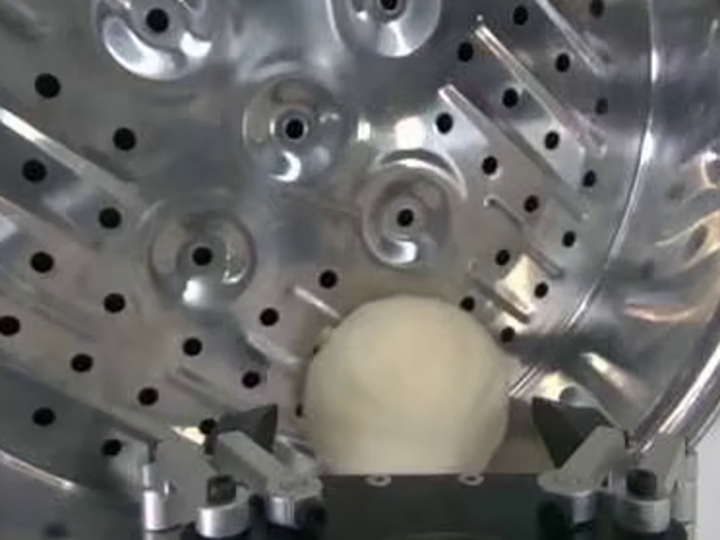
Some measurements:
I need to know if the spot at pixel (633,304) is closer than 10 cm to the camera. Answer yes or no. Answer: No
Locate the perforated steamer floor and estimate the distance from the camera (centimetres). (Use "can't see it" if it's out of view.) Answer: (240,153), 20.6 cm
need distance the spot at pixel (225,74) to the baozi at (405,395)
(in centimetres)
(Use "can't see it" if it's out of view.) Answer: 12.3 cm
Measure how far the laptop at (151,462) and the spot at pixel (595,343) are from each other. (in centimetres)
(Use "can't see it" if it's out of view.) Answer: can't see it
